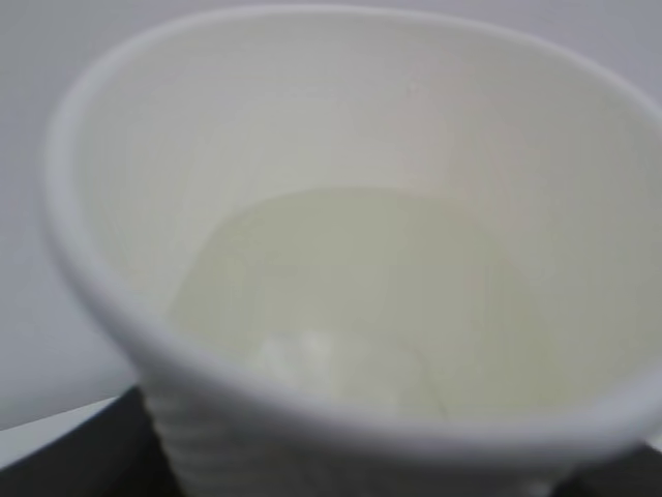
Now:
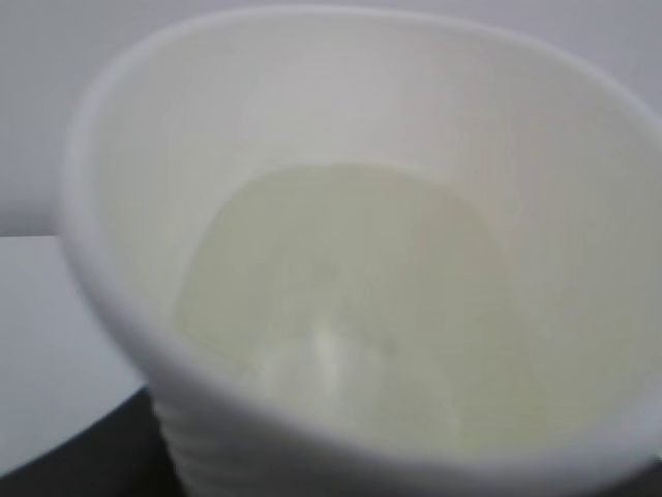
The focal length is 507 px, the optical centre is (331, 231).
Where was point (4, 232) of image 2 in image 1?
out of view
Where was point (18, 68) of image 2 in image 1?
out of view
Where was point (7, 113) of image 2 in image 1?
out of view
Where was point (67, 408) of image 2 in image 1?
out of view
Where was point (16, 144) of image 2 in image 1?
out of view
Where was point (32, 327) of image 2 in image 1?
out of view
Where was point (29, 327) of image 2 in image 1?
out of view
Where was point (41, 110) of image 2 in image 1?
out of view
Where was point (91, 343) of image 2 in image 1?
out of view
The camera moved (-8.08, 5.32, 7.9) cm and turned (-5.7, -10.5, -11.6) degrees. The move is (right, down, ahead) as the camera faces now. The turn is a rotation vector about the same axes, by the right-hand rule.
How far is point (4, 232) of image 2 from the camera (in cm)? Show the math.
Same point in image 1: out of view, so can't triangulate
Estimated depth ≈ 29.6 cm
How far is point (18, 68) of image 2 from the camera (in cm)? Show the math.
Same point in image 1: out of view, so can't triangulate
Estimated depth ≈ 24.3 cm
